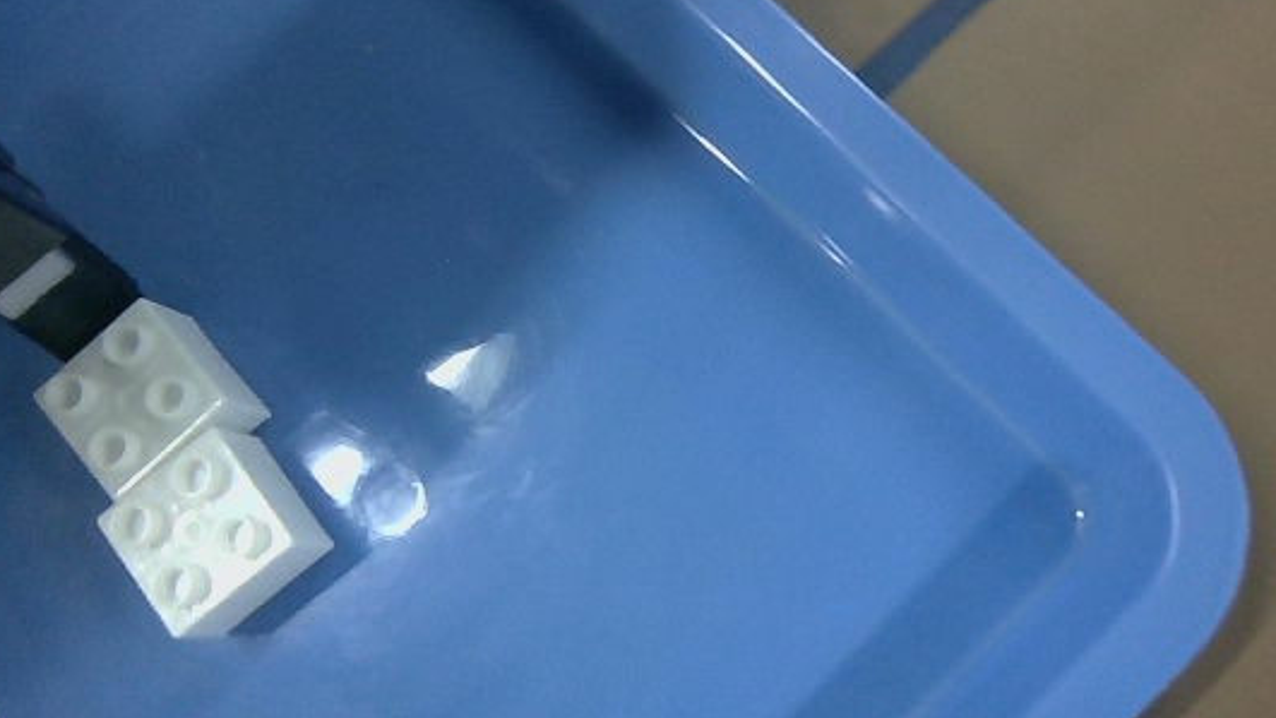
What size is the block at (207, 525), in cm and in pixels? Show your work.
Real size ≈ 3.6 cm
Endpoints: (163, 462), (261, 601)
Size in pixels = sqrt((261 - 163)^2 + (601 - 462)^2) = 170 px
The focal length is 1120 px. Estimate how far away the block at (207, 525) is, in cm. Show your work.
Distance = focal length * real size / size in pixels = 1120 * 3.6 / 170 = 23.7 cm
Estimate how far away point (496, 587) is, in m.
0.244
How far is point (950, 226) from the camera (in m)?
0.222
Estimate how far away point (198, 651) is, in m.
0.247
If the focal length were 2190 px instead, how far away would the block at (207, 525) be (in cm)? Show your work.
Distance = focal length * real size / size in pixels = 2190 * 3.6 / 170 = 46.4 cm
